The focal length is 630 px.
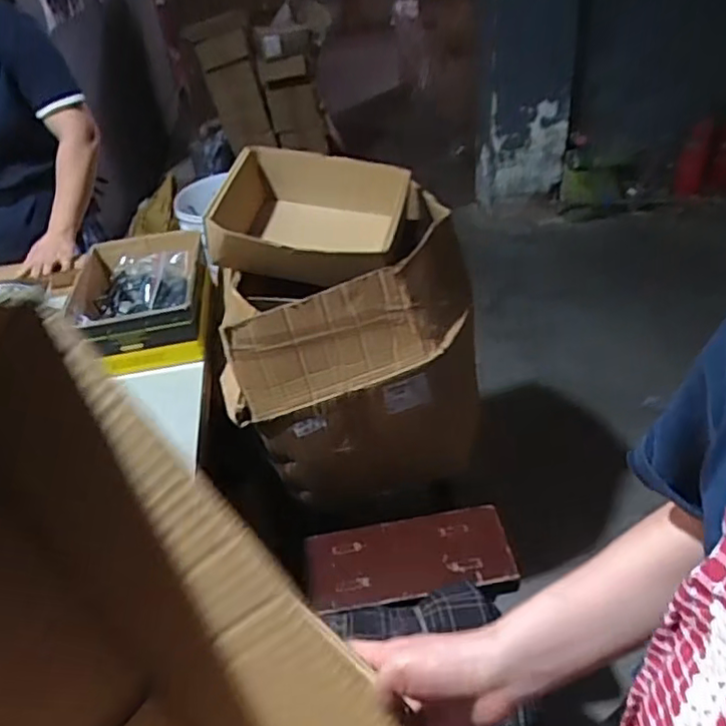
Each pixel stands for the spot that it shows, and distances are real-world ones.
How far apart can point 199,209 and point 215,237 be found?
2.839 ft

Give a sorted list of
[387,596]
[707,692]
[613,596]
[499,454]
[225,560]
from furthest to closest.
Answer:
[499,454], [387,596], [613,596], [225,560], [707,692]

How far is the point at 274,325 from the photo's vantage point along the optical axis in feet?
2.947

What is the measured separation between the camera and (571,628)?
0.432 metres

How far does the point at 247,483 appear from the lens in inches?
41.28

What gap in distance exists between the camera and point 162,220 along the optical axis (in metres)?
2.660

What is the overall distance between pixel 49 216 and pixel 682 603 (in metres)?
1.376

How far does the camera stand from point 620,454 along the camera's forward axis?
1.951 metres

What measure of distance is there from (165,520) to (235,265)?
74.4 centimetres

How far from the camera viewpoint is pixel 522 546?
6.222ft

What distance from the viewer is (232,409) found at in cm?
96.4

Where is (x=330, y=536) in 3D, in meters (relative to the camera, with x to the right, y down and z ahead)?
(-0.054, 0.290, 1.055)

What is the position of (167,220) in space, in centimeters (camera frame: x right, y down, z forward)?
(-79.8, -58.5, 259.1)

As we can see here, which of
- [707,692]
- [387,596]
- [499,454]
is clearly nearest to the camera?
[707,692]

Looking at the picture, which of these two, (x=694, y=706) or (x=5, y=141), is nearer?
(x=694, y=706)

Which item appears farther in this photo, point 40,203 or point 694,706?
point 40,203

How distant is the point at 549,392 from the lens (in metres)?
2.021

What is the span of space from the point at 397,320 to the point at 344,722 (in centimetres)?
71.7

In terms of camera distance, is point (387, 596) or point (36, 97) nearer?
point (387, 596)

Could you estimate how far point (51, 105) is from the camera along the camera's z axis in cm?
126.9

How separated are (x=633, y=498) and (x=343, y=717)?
1.650 meters

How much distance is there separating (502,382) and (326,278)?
121.0cm

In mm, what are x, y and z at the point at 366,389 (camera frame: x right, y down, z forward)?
(5, 41, 976)
